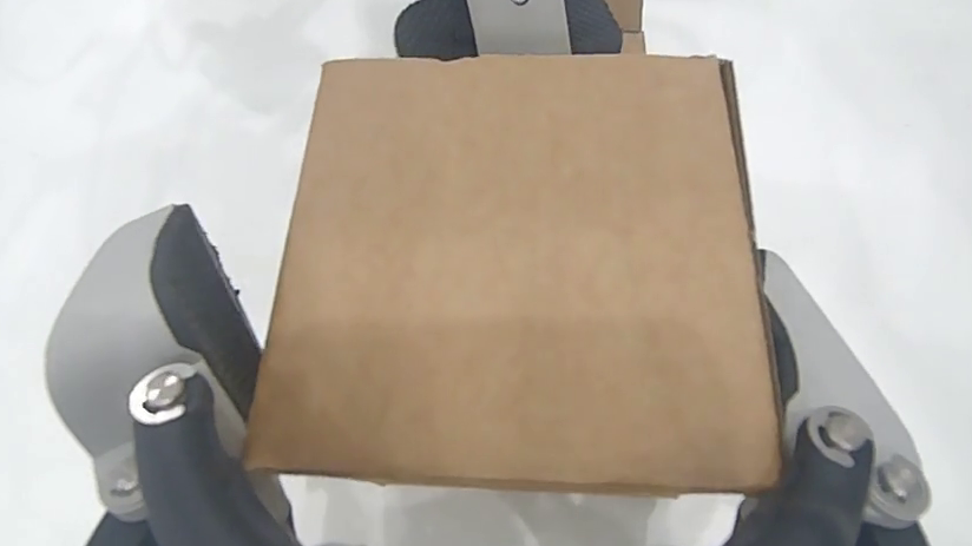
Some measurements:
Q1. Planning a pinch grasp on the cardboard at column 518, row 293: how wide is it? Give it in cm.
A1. 8.2

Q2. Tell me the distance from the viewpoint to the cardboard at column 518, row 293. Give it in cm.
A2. 9.2

